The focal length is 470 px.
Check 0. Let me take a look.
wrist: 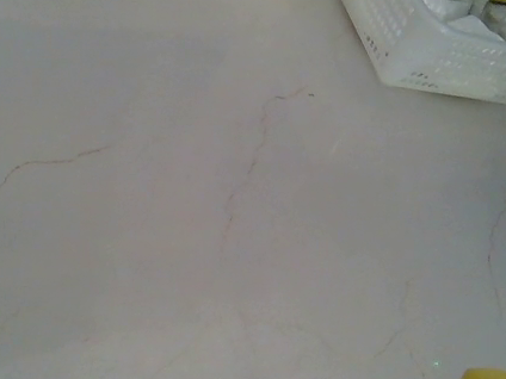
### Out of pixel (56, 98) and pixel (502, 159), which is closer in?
Pixel (56, 98)

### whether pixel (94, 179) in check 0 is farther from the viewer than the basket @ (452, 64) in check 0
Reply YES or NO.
NO

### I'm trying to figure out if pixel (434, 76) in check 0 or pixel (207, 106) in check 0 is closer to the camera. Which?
Pixel (207, 106) in check 0

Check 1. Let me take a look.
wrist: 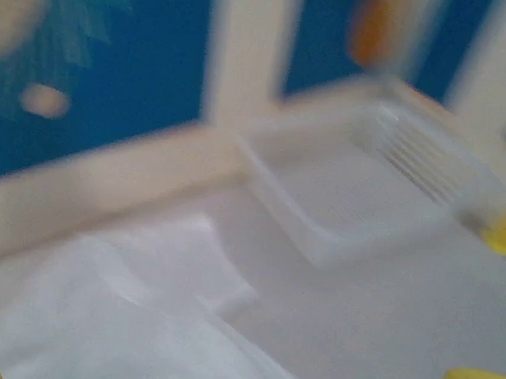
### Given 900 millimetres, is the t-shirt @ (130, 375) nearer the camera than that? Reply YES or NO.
YES

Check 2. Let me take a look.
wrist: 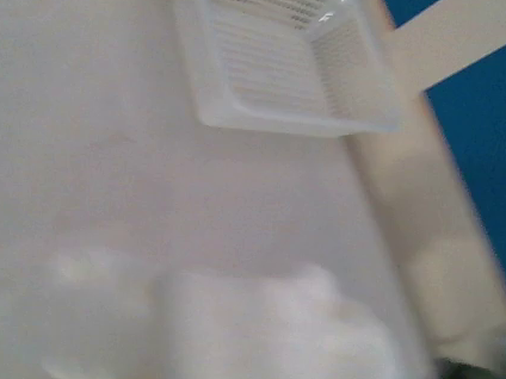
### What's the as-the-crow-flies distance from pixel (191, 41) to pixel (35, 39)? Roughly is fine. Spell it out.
One hundred eighty-six millimetres

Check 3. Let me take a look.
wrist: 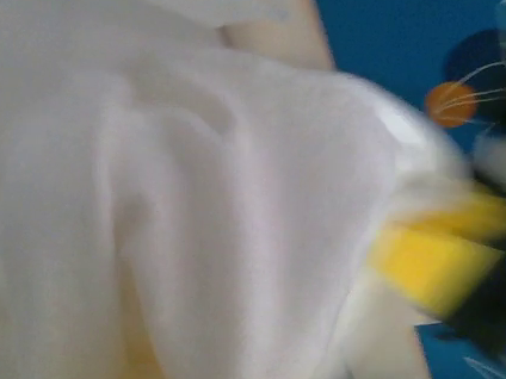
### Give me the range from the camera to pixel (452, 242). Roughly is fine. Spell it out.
One hundred seventy-six millimetres

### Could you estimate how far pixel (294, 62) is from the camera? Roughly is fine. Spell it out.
Seven hundred thirty-three millimetres

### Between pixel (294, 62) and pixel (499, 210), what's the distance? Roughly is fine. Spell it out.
Five hundred sixty-nine millimetres

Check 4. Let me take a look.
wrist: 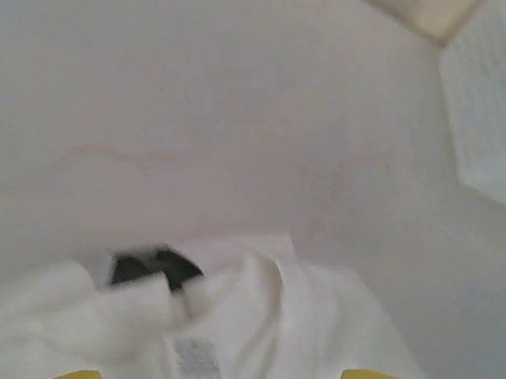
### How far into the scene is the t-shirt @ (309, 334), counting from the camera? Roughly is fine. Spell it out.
Two hundred forty-two millimetres

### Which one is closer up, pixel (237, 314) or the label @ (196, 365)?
The label @ (196, 365)

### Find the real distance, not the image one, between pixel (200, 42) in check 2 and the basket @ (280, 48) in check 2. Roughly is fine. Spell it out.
Two hundred forty-three millimetres

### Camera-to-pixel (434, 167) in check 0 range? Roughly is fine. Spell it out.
Five hundred eleven millimetres

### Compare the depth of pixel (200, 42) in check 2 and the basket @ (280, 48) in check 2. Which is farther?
The basket @ (280, 48) in check 2

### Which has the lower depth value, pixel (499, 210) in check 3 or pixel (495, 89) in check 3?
Pixel (499, 210) in check 3

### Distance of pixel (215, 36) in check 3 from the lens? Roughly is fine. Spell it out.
Six hundred eighty-one millimetres

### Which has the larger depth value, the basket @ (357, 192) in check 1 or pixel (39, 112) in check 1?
The basket @ (357, 192) in check 1

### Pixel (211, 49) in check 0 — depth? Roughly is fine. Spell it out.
Four hundred sixty-four millimetres

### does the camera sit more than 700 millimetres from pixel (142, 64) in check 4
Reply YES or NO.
NO

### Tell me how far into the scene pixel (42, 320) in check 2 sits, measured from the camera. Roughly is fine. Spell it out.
Three hundred ninety-seven millimetres

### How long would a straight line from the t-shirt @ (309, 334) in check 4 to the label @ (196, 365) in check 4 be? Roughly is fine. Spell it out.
Seventy millimetres

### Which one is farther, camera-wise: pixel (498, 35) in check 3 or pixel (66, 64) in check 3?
Pixel (498, 35) in check 3

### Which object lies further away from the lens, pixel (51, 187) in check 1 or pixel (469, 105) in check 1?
Pixel (469, 105) in check 1

